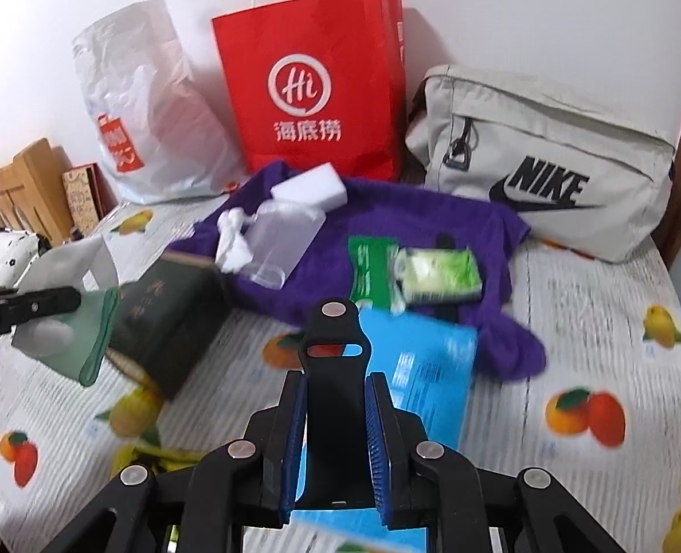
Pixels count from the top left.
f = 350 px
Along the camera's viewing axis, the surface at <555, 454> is 0.204 metres out.
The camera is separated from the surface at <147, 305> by 0.269 metres.
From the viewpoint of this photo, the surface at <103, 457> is 0.225 metres away.
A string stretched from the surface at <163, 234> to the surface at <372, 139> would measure 0.319 metres.
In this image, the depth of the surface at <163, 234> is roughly 0.461 metres.
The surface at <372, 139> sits 0.426 metres from the camera.
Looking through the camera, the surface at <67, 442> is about 0.233 metres away.
